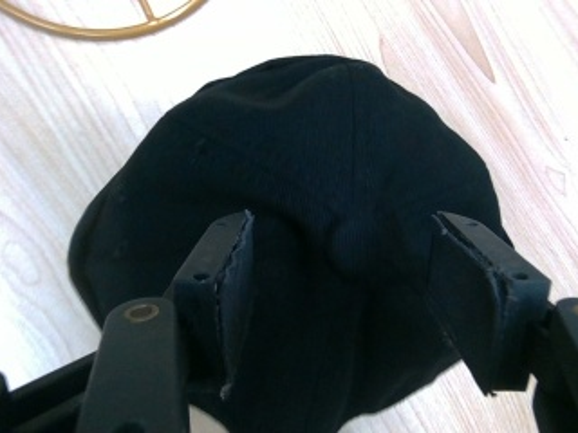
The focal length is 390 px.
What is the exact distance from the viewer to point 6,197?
20.6cm

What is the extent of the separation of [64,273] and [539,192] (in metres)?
0.278

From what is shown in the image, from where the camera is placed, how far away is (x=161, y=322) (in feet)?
0.218

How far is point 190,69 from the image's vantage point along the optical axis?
218mm

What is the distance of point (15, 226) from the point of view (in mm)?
206

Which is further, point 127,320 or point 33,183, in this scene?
point 33,183

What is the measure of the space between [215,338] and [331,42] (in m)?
0.202

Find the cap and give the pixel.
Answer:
(307, 136)

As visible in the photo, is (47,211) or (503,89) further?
(503,89)

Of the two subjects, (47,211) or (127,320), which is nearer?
(127,320)

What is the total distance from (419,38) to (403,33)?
0.035 ft

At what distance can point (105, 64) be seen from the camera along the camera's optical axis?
21.4 centimetres

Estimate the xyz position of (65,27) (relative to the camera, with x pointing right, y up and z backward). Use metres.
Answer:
(-0.117, 0.099, -0.212)

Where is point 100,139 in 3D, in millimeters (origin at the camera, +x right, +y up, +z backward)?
(-99, 40, -212)

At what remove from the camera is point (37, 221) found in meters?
0.207

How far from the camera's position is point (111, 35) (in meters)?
0.214

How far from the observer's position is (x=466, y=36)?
0.235m

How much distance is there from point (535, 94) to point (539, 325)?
0.226 metres
